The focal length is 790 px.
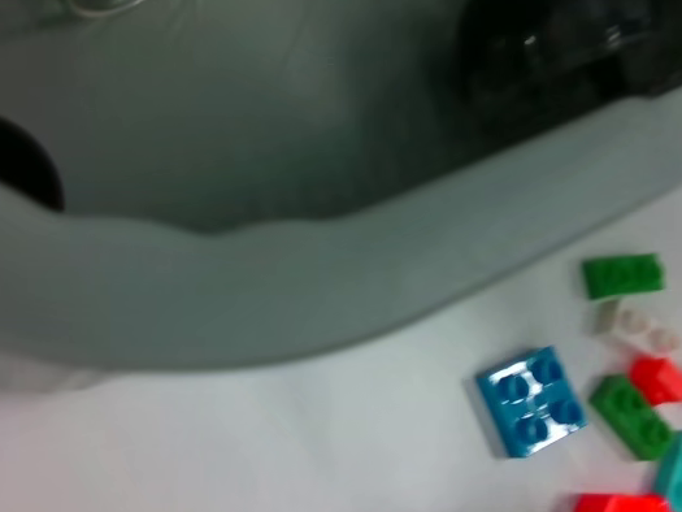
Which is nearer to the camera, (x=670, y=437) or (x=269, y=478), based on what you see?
(x=269, y=478)

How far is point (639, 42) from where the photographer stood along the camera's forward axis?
261 mm

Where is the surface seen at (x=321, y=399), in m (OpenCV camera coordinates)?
(-0.006, 0.047, 0.258)

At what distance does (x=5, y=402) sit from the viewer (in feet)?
0.721

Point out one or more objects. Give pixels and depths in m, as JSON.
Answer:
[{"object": "blue block", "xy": [529, 403], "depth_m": 0.280}]

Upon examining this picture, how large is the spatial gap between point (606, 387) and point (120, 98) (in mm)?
202

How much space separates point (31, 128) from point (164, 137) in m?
0.040

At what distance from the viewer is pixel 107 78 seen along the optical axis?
25.5cm

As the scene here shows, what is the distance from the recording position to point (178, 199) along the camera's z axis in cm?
25.4

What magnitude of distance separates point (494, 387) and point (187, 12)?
0.548 feet

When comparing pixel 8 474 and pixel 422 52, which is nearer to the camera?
pixel 8 474

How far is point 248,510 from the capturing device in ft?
0.787

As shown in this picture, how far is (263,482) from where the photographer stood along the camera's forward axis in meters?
0.244

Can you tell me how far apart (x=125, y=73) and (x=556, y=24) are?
0.454 ft

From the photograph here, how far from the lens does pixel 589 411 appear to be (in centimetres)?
30.1

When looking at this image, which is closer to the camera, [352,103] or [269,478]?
[269,478]

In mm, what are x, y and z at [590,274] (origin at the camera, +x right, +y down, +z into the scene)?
(96, 7, 312)

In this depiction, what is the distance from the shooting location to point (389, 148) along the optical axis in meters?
0.291
